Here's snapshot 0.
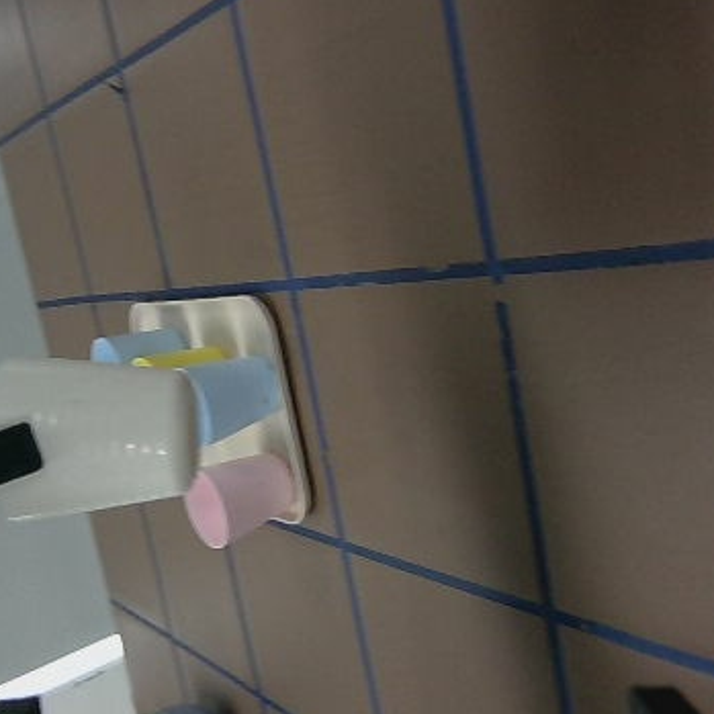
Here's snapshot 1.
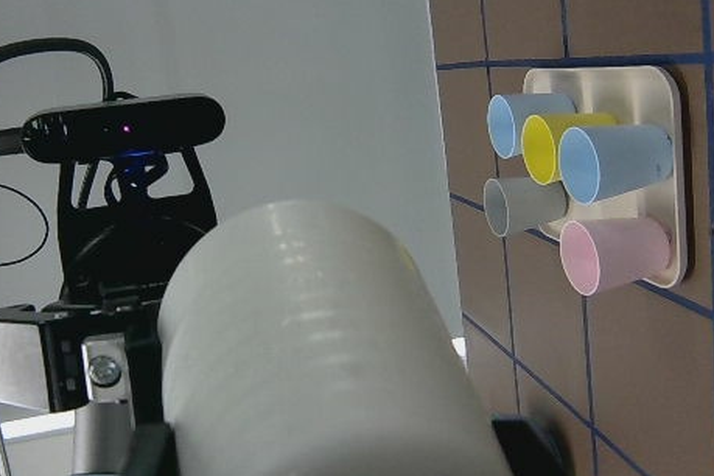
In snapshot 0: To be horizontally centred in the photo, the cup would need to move right.
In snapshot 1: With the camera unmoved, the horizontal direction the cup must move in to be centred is left.
